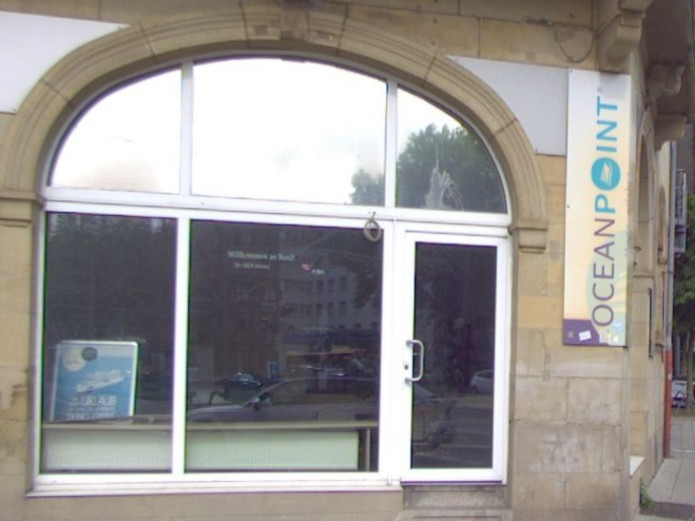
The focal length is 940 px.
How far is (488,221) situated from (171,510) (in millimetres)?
3325

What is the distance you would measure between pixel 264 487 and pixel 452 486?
1.50 metres

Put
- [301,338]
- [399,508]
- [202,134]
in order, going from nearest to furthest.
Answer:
1. [399,508]
2. [202,134]
3. [301,338]

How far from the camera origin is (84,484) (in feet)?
24.7

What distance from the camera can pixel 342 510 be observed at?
24.2 feet

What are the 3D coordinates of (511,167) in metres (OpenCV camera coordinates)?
(1.36, -0.74, 7.74)

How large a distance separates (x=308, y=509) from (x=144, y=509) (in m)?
1.20

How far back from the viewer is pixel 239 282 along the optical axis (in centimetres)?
1296

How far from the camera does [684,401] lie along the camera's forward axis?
130ft

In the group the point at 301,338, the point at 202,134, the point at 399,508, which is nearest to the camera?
the point at 399,508

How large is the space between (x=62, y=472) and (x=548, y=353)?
386 cm

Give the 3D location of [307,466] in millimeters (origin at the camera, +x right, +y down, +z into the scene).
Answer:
(-310, 1620, 7787)

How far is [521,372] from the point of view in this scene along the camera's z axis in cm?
757

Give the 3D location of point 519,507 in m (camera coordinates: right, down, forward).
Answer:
(1.39, 1.92, 7.44)

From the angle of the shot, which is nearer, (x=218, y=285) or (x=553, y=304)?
(x=553, y=304)

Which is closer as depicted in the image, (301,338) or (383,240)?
(383,240)

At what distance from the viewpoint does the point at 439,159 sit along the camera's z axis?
7.90 m

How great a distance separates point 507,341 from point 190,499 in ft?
9.13

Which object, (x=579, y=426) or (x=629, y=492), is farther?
(x=629, y=492)

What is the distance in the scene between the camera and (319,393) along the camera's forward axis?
1232 centimetres

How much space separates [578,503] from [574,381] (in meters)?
0.98

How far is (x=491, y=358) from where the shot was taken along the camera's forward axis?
7842mm

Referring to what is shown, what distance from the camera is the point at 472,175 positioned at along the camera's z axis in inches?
312
